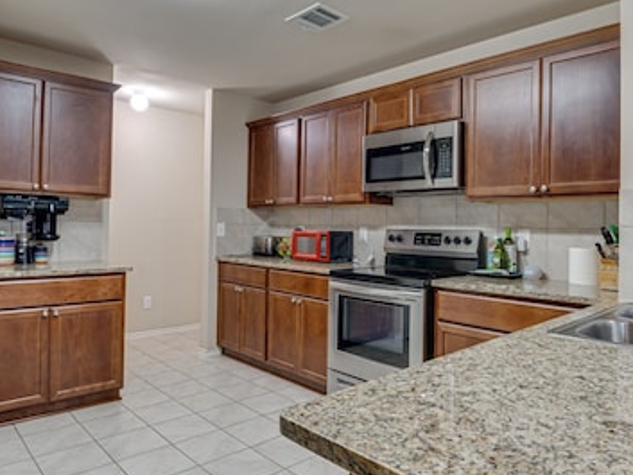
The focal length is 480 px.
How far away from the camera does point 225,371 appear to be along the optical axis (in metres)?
3.91

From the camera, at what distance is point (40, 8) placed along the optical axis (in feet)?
8.93

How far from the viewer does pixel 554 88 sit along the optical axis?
2.48m

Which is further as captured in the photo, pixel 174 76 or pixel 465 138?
pixel 174 76

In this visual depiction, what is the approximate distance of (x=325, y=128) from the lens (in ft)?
12.5

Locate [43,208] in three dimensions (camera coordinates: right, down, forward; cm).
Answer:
(-185, -20, 327)

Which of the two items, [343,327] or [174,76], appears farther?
[174,76]

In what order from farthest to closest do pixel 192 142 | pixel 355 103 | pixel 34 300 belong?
pixel 192 142
pixel 355 103
pixel 34 300

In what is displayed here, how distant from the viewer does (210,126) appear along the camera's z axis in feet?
14.2

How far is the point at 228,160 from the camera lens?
4.47 metres

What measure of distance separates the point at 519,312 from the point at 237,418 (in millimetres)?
1760

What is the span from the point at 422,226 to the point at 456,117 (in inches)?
34.0

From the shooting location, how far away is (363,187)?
3.47m

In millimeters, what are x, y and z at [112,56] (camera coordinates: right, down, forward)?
(-1503, -1339, 3493)

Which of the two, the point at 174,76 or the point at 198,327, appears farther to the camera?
the point at 198,327

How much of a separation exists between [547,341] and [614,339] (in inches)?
20.6

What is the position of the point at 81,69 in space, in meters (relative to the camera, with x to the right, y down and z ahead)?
(-1.75, -1.26, 3.54)

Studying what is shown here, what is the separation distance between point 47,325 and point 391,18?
277cm

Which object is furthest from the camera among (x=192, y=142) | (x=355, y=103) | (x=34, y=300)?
(x=192, y=142)

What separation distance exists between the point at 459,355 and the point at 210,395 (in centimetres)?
256

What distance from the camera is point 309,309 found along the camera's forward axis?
3491mm

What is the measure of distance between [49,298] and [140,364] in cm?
133

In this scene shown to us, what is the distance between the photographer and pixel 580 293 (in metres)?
2.34
